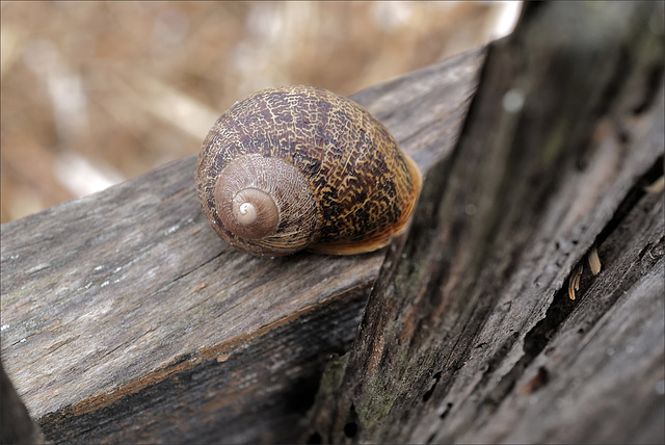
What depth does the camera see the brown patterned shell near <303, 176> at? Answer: about 113 mm
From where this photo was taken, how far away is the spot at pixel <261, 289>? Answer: about 108 mm
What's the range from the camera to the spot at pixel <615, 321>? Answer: about 82 mm
